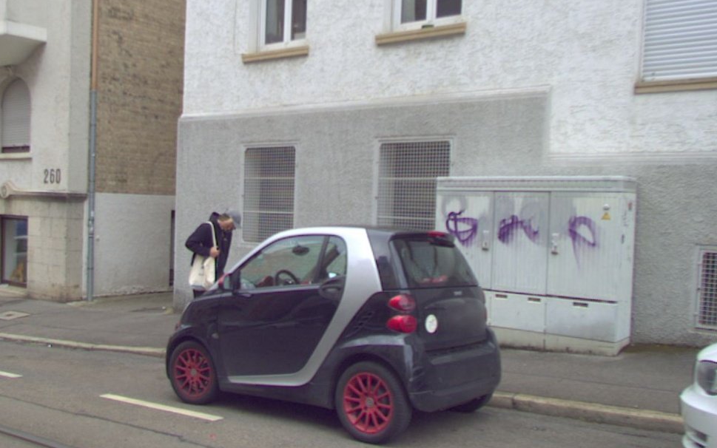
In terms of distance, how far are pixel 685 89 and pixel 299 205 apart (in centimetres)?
494

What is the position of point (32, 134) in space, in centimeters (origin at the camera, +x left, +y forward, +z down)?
(663, 1432, -178)

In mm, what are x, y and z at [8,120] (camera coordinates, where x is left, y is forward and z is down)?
(7650, 15335, -2204)

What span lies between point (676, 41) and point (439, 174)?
3.02 meters

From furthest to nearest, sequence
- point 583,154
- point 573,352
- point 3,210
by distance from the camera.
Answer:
1. point 3,210
2. point 583,154
3. point 573,352

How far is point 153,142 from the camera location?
15481 mm

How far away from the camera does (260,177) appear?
1127cm

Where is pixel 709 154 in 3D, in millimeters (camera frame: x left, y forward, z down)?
(-3366, 7670, -651)

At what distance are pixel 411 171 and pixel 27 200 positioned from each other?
8.80m

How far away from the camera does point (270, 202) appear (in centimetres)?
1138

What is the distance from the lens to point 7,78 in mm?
14900

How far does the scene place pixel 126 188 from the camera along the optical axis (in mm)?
14917

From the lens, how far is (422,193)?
9.91 metres

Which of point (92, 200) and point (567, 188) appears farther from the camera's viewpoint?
point (92, 200)

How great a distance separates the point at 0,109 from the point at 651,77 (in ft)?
43.2

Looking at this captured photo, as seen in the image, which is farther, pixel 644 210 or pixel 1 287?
pixel 1 287

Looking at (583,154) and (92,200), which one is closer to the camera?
(583,154)

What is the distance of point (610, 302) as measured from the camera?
763 cm

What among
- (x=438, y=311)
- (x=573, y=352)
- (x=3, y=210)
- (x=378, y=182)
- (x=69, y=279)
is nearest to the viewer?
(x=438, y=311)

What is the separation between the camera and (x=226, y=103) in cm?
1132

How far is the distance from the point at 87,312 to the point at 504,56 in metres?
8.55

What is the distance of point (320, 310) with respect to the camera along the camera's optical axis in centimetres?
539

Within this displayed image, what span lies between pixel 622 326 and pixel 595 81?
2.56 metres
